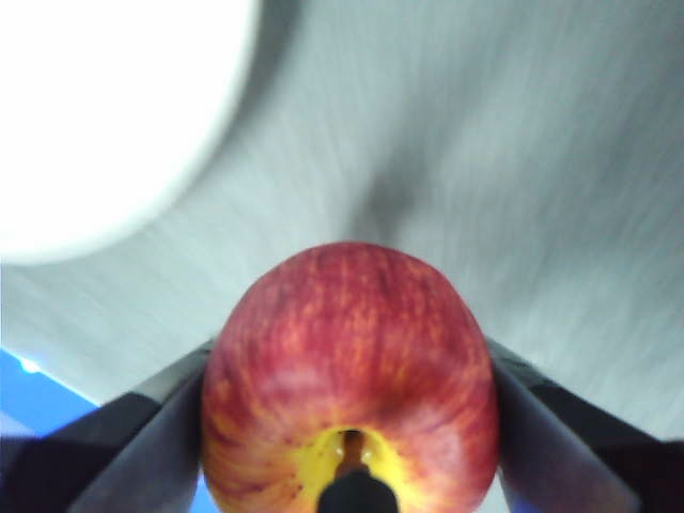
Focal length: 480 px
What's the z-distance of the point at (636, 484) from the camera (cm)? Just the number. 7.1
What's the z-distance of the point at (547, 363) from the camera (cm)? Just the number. 18.5
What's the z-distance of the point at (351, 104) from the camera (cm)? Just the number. 17.0
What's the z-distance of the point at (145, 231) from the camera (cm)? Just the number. 19.1
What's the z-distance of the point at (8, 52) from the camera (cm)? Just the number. 17.2
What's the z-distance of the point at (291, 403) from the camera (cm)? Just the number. 8.5
